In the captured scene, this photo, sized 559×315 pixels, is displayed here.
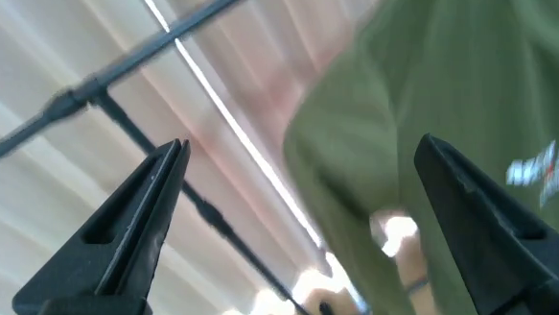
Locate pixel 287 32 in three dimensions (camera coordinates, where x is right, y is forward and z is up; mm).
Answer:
(17, 697, 280)

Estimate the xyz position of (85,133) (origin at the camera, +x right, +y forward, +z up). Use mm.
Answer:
(-441, 703, 56)

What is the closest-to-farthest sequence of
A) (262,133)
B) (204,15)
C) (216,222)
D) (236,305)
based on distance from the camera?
(204,15) < (216,222) < (262,133) < (236,305)

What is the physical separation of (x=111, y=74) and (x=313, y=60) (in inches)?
18.92

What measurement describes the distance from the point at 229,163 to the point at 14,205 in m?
0.533

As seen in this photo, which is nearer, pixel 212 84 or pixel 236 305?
pixel 212 84

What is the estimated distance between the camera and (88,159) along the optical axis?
73.5 centimetres

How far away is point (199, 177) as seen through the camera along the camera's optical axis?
0.836 m

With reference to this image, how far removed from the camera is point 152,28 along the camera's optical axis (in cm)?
62.5

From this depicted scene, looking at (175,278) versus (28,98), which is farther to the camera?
(175,278)

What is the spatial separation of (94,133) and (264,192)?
1.493 feet

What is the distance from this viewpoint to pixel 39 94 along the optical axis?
2.103 ft

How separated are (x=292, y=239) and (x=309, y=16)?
683mm

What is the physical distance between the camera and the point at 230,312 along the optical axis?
46.54 inches

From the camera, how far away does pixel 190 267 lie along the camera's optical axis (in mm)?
1002

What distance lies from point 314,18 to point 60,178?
0.709m

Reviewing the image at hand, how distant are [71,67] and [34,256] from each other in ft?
1.842

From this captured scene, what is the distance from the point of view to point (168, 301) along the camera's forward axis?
1.068 m

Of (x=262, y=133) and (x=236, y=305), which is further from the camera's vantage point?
(x=236, y=305)

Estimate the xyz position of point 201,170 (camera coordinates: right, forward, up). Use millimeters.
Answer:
(-206, 826, -34)

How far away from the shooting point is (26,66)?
0.611 metres

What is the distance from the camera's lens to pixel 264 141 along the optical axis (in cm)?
82.3

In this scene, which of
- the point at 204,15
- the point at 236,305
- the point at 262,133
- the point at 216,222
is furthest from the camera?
the point at 236,305
